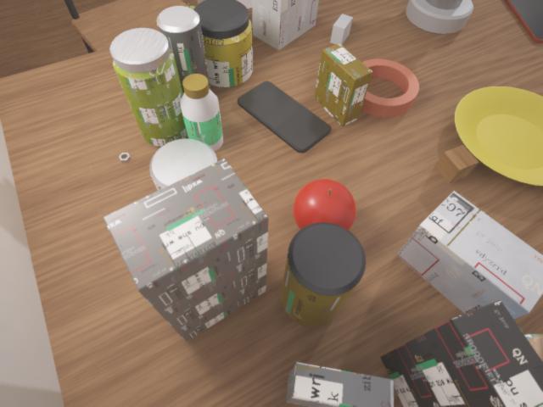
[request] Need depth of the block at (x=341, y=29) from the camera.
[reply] approximately 615 millimeters
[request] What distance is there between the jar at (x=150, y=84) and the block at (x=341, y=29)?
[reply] approximately 365 millimeters
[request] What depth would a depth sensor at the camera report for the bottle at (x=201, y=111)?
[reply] approximately 442 millimeters
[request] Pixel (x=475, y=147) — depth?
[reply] approximately 509 millimeters
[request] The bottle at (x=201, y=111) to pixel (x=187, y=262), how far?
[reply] approximately 256 millimeters
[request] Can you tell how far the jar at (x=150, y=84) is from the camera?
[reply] approximately 413 millimeters
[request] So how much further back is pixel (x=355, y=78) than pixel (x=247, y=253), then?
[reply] approximately 178 millimeters
